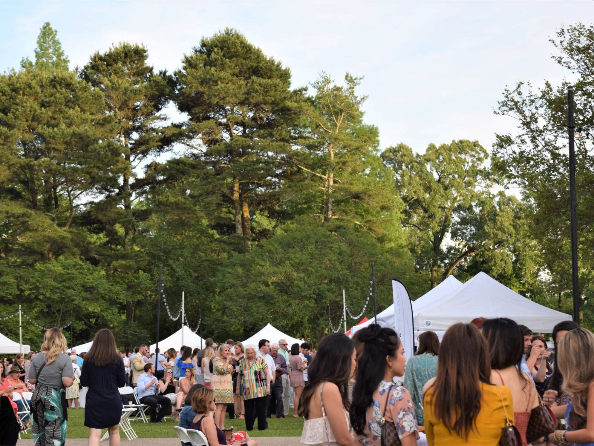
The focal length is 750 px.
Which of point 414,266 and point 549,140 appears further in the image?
point 414,266

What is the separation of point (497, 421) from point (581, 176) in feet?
59.4

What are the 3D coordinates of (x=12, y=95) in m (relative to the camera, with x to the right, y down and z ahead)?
(-16.16, -7.24, 42.72)

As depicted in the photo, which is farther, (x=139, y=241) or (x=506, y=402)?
(x=139, y=241)

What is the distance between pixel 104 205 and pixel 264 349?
103 ft

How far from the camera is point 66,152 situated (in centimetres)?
4197

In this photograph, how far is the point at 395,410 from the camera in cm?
407

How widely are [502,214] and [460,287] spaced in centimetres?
3336

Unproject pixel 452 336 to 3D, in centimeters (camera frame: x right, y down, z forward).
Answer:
(76, 55, 365)

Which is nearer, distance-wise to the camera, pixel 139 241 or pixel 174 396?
pixel 174 396

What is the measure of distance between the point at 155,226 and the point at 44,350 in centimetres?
3749

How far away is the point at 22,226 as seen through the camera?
135 feet

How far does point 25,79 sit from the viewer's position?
43.2m

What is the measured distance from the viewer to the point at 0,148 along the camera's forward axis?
40.7 meters

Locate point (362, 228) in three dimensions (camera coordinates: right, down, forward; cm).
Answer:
(387, 32, 4425)

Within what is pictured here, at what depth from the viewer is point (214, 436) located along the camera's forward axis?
290 inches

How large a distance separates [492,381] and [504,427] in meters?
0.44

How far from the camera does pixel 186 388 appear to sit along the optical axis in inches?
540

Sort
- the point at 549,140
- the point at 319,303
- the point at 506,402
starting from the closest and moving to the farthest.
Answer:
the point at 506,402
the point at 549,140
the point at 319,303

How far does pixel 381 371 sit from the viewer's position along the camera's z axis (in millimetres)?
4270

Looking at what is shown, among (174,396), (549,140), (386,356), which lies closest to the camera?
(386,356)

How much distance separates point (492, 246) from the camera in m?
48.6

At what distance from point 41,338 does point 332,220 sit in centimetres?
1754
